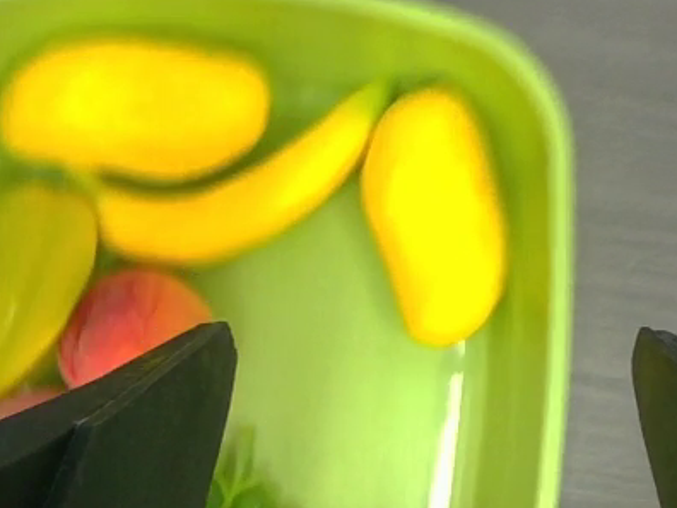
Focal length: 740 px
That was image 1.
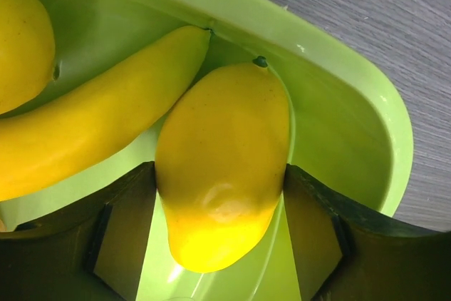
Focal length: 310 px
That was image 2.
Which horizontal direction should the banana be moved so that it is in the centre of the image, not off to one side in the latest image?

right

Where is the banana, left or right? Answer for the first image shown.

left

